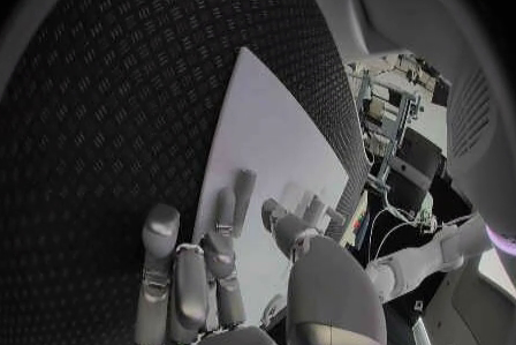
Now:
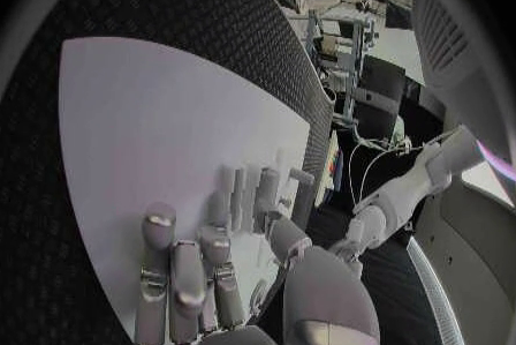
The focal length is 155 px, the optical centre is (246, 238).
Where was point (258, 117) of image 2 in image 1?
[317, 157]
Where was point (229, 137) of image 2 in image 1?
[298, 163]
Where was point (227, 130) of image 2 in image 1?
[299, 158]
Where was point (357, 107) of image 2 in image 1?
[391, 175]
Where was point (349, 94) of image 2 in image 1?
[386, 160]
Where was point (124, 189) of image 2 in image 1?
[239, 160]
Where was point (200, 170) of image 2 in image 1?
[278, 176]
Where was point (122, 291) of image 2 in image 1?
[204, 230]
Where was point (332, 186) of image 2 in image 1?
[353, 242]
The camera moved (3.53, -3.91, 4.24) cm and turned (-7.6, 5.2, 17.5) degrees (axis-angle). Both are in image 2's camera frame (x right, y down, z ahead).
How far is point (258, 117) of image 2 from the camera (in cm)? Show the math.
In image 1: (317, 157)
Lens distortion: too large to triangulate
Depth ~ 14.6 cm
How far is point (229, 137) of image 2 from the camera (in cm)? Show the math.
In image 1: (298, 163)
Lens distortion: too large to triangulate
Depth ~ 12.6 cm
